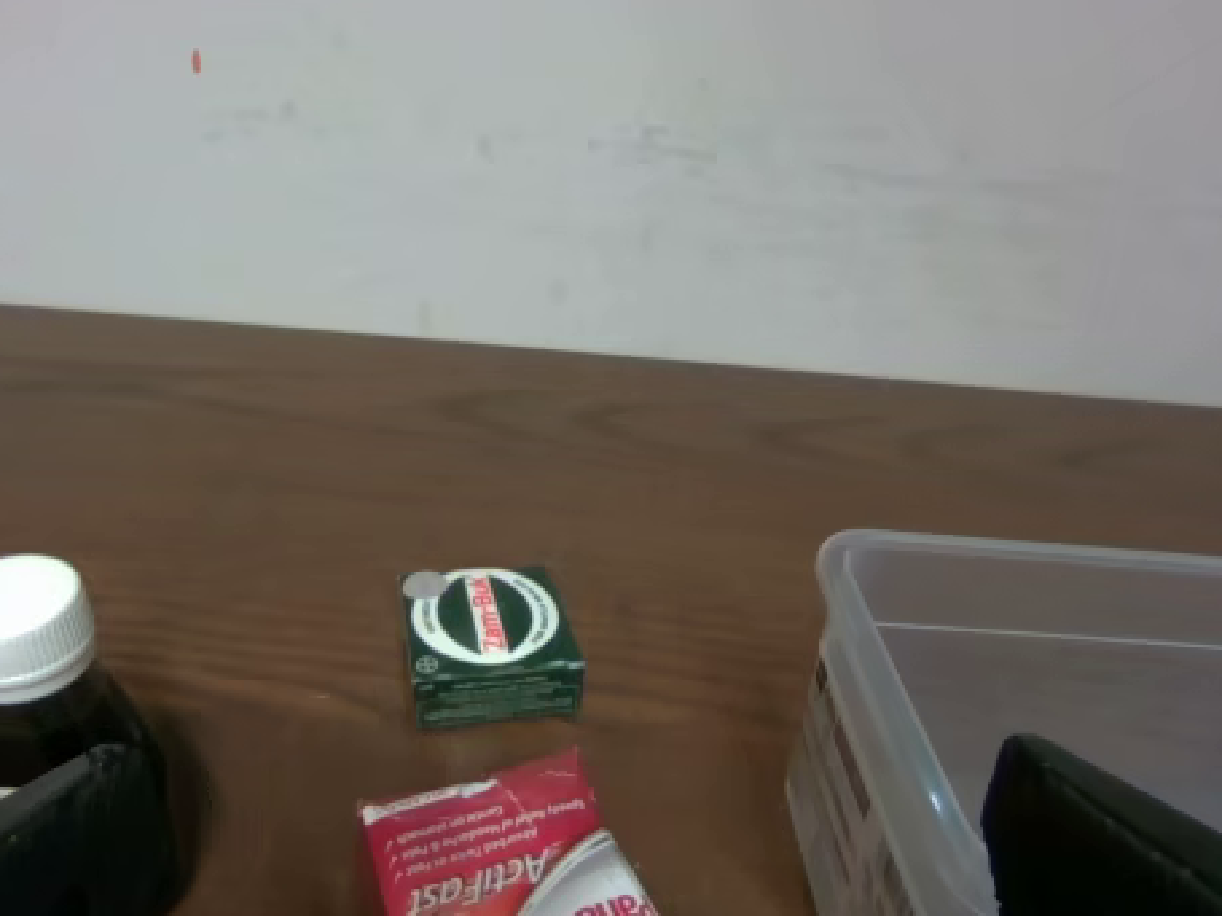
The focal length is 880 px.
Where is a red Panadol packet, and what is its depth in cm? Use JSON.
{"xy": [506, 877], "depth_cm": 23.4}
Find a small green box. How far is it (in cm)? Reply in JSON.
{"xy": [495, 654], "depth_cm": 32.1}
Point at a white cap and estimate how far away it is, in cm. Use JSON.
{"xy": [12, 613], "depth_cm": 19.4}
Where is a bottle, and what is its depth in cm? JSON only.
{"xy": [47, 707], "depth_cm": 20.1}
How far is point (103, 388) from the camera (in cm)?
51.6
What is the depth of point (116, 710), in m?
0.22
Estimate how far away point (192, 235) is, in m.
0.57
